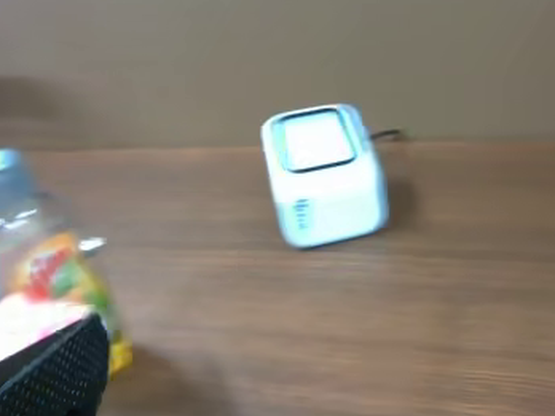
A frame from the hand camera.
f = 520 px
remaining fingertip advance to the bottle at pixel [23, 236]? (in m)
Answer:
0.175 metres
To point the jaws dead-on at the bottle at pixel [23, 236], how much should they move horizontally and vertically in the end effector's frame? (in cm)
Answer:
19.2 centimetres left, 9.2 centimetres down
